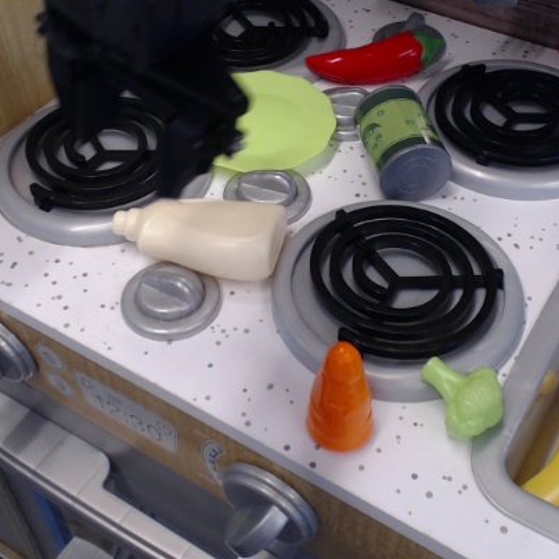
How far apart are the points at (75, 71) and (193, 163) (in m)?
0.06
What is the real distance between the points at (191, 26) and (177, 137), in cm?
4.3
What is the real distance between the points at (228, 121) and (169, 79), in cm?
2.7
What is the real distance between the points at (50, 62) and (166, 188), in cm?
6.9
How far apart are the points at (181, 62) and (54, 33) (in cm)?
5.8
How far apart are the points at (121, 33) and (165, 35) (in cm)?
1.6
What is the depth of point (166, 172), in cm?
34.3
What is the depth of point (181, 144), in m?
0.32
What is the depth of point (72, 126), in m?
0.37
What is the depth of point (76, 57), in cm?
33.9
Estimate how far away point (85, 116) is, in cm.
36.9
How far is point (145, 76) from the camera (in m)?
0.33
